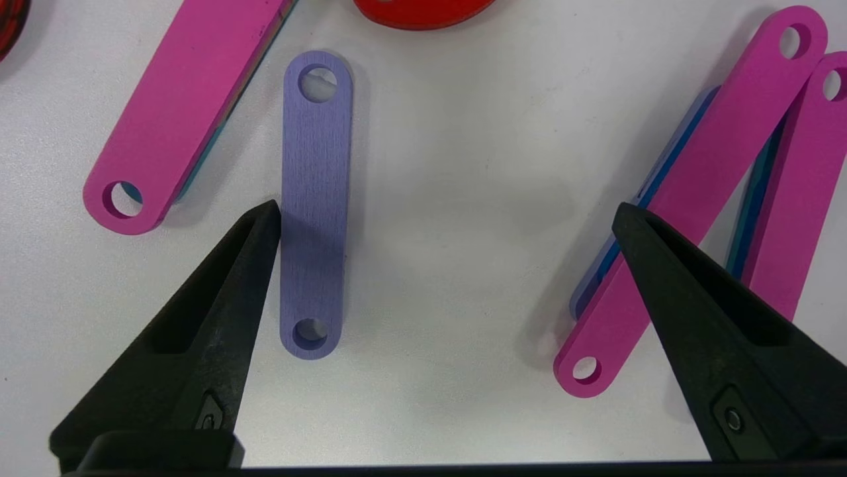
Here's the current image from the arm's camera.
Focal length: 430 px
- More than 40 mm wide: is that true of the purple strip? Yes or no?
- No
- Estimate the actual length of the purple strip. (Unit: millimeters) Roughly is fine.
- About 88 mm
